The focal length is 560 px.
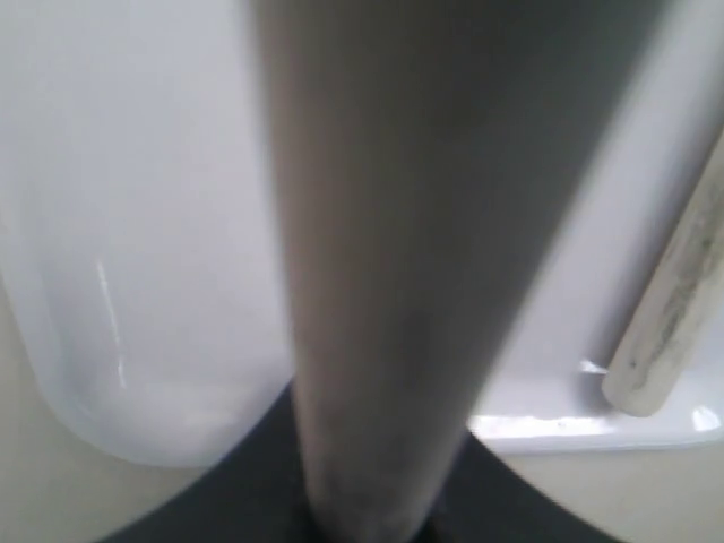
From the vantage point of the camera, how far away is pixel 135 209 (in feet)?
0.352

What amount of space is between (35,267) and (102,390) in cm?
3.4

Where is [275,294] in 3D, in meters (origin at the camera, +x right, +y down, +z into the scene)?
(-0.019, 0.011, 0.123)

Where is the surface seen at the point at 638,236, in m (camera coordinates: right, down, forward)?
(0.063, -0.002, 0.128)

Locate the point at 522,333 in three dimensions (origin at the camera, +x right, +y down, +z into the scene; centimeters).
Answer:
(4.1, 2.2, 14.2)

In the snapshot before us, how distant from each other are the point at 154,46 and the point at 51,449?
10.8 cm

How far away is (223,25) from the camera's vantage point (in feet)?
0.301

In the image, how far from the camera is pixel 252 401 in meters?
0.140

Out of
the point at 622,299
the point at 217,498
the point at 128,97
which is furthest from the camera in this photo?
the point at 622,299

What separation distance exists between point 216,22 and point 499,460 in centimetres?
8.0

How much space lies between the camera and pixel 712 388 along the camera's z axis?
160mm

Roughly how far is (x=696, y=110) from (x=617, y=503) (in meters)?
0.142

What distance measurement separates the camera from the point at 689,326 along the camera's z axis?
0.129 m

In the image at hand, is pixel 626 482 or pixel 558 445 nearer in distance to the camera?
pixel 558 445

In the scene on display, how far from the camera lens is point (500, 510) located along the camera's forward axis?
0.214ft

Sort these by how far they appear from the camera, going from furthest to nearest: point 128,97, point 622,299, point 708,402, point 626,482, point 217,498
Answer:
point 626,482, point 708,402, point 622,299, point 128,97, point 217,498

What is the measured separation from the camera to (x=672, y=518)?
203 mm

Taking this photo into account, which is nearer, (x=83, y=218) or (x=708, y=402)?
(x=83, y=218)

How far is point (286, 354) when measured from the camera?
134 mm

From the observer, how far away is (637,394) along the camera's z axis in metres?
0.142

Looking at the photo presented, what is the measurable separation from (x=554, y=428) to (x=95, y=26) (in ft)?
0.485

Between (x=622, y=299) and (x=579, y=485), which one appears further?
(x=579, y=485)

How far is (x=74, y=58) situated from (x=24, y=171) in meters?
0.023
